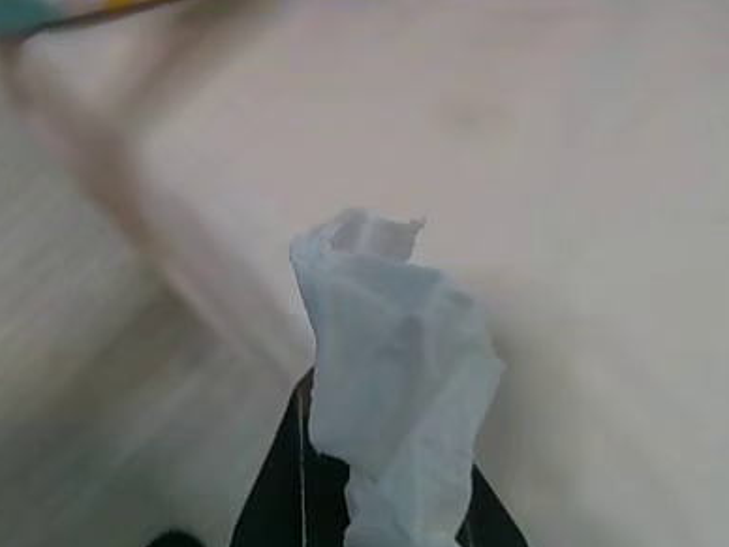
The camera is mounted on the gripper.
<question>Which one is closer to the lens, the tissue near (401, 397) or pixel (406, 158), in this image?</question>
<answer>The tissue near (401, 397)</answer>
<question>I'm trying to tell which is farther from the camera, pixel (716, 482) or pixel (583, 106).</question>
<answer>Pixel (583, 106)</answer>
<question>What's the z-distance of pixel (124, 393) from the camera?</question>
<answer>Around 0.791 m</answer>
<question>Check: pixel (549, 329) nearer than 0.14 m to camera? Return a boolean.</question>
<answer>False</answer>
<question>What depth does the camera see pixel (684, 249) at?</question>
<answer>Around 0.303 m</answer>
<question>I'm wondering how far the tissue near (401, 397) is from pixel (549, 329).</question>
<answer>Around 0.233 m</answer>
